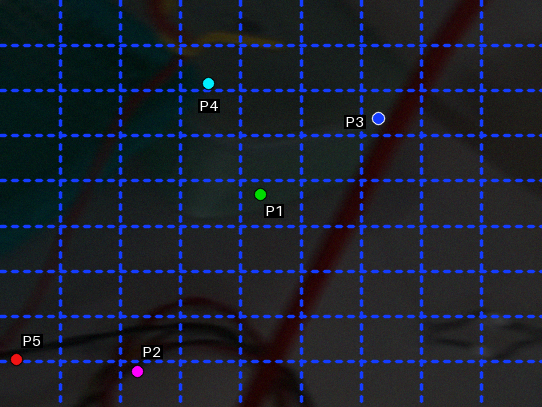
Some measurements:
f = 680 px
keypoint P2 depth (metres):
0.42
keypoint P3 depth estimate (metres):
0.53
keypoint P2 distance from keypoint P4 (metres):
0.20
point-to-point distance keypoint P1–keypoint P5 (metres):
0.22
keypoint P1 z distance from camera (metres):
0.52
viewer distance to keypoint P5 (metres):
0.39
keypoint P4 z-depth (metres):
0.48
